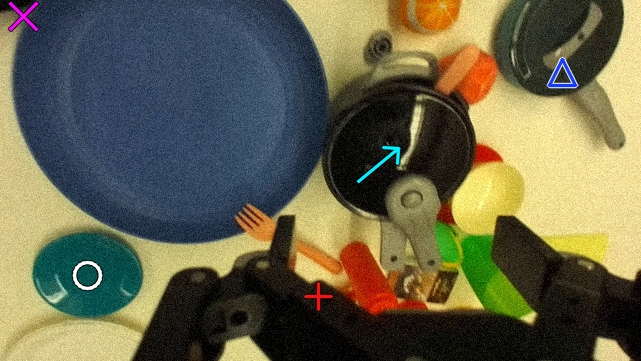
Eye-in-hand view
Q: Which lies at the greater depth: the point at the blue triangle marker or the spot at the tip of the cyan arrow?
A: the point at the blue triangle marker
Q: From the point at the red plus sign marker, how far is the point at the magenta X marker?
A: 0.337 m
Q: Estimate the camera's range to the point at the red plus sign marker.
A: 0.093 m
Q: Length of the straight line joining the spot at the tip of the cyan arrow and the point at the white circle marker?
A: 0.329 m
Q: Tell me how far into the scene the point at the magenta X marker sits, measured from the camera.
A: 0.283 m
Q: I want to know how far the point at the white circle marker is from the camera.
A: 0.368 m
